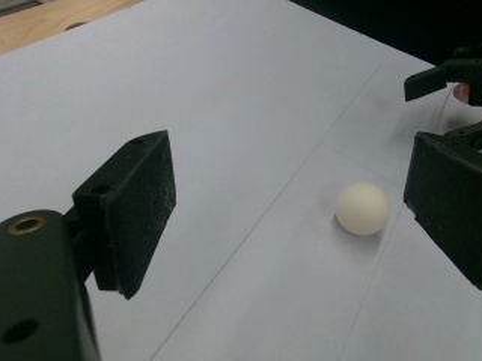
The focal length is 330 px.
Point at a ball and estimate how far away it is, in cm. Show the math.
Position in the image: (362, 208)
Edge pixels: (335, 209), (389, 209)
Size in pixels = 389 - 335 = 54 px
Actual size ≈ 3.9 cm
Depth = focal length * actual size / size in pixels = 330 * 3.9 / 54 = 23.8 cm
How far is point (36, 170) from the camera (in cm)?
24.1
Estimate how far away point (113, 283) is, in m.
0.079
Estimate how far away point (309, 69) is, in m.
0.394
